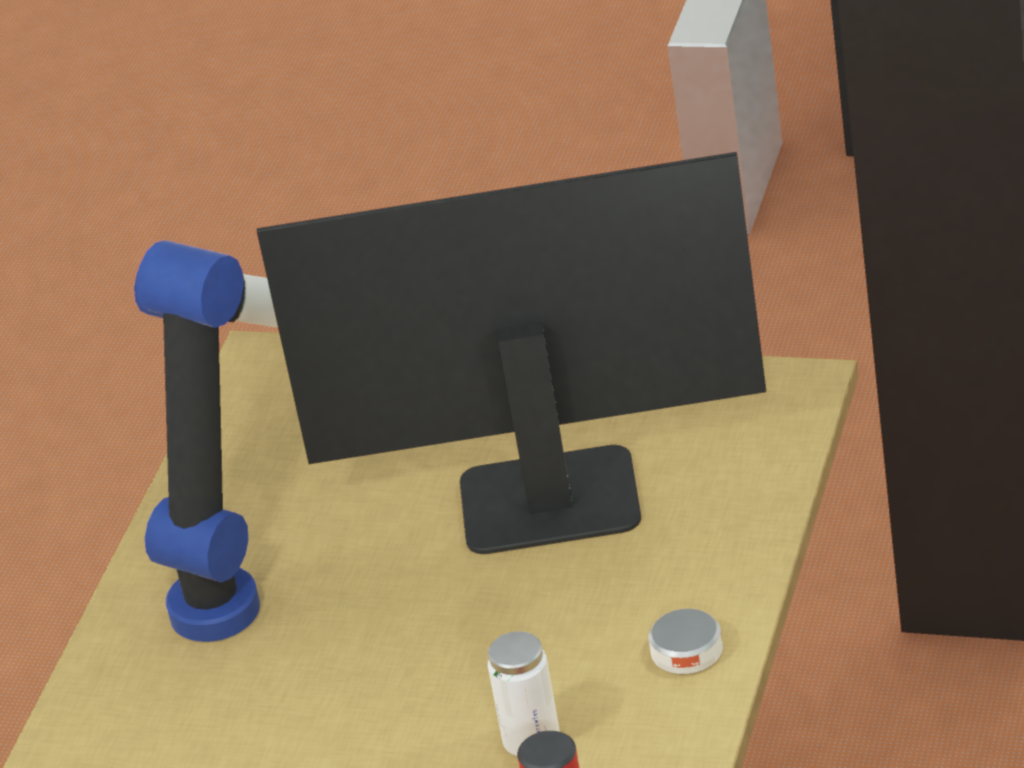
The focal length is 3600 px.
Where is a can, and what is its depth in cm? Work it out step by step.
Position in the image: (685, 641)
Endpoints: (649, 641), (721, 641)
Size in pixels = 721 − 649 = 72 px
Real size ≈ 8.4 cm
Distance = focal length × real size / size in pixels = 3600 × 8.4 / 72 = 420.0 cm
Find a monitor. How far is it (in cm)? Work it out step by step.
Position in the image: (520, 331)
Endpoints: (295, 403), (758, 329)
Size in pixels = √((758 − 295)² + (403 − 329)²) = 469 px
Real size ≈ 57.0 cm
Distance = focal length × real size / size in pixels = 3600 × 57.0 / 469 = 437.5 cm
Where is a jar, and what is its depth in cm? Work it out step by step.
Position in the image: (521, 688)
Endpoints: (511, 632), (531, 734)
Size in pixels = √((531 − 511)² + (734 − 632)²) = 104 px
Real size ≈ 12.1 cm
Distance = focal length × real size / size in pixels = 3600 × 12.1 / 104 = 418.8 cm
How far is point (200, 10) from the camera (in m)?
7.457
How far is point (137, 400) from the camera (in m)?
6.406
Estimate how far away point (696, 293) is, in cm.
433.7
